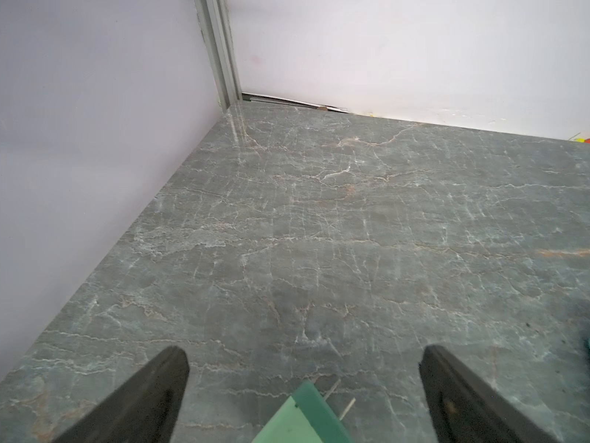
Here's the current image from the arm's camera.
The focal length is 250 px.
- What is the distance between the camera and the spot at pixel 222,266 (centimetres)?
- about 23.5cm
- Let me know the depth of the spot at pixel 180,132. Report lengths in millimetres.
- about 363mm
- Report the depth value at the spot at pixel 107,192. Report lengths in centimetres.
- about 28.2cm
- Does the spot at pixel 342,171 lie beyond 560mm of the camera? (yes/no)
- no
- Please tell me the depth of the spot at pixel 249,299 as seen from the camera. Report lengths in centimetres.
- about 21.5cm
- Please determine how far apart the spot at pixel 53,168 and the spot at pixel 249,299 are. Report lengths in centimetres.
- about 21.3cm
